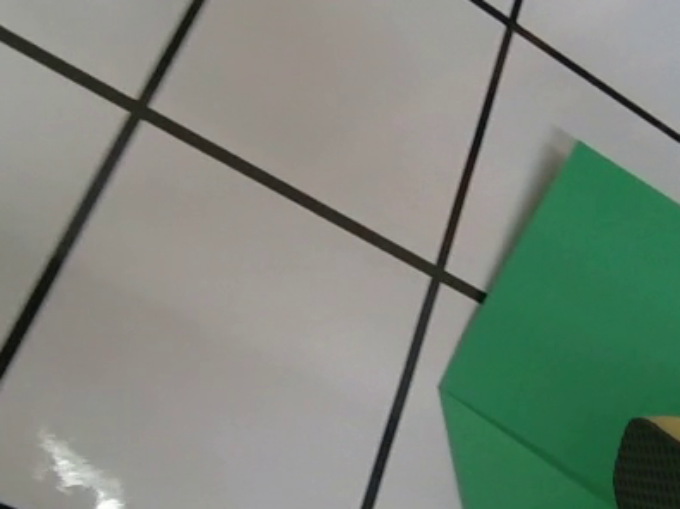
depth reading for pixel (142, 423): 16.3 cm.
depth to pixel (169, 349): 16.8 cm.
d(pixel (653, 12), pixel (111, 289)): 24.3 cm.
